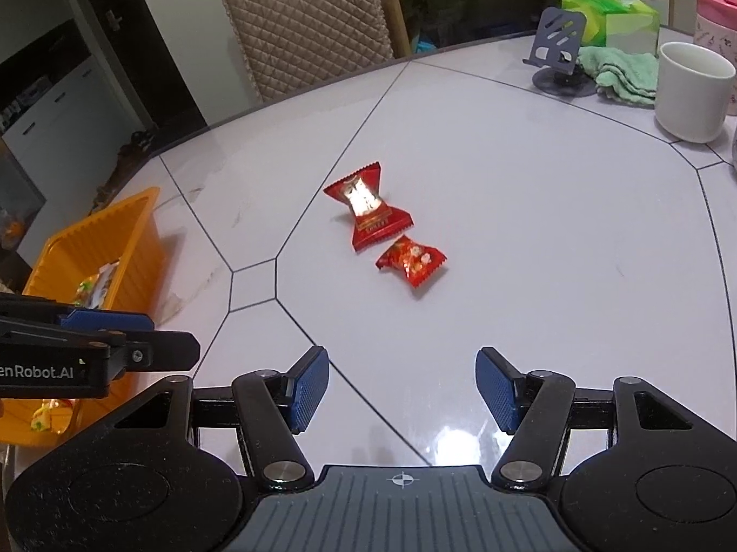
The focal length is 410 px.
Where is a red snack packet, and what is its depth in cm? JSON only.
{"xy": [377, 219], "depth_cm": 31.7}
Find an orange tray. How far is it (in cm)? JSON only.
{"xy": [122, 232], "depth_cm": 36.9}
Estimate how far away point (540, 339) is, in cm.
24.3
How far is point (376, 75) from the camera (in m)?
0.554
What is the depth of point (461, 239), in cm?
31.1
